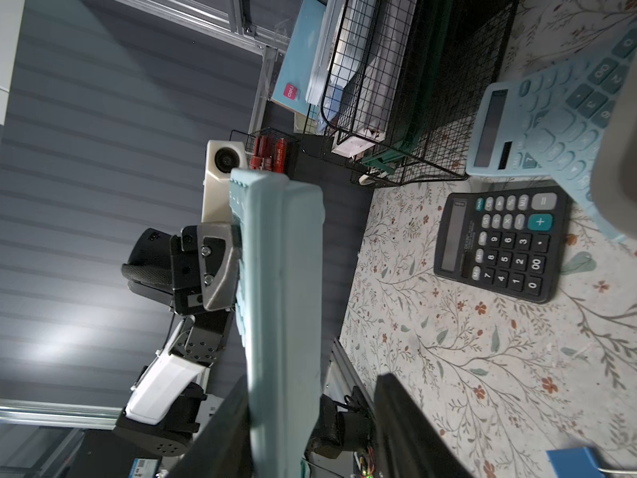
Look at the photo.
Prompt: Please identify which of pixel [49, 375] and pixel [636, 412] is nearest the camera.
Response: pixel [636, 412]

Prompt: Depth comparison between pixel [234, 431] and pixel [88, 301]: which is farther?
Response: pixel [88, 301]

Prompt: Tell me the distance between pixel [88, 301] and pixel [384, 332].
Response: about 82.0 centimetres

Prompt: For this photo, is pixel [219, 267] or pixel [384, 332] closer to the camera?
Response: pixel [219, 267]

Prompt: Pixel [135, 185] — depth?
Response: about 75.6 centimetres

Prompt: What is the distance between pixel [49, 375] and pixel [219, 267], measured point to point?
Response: about 96.8 centimetres

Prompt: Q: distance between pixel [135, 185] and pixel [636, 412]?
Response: about 97.4 centimetres

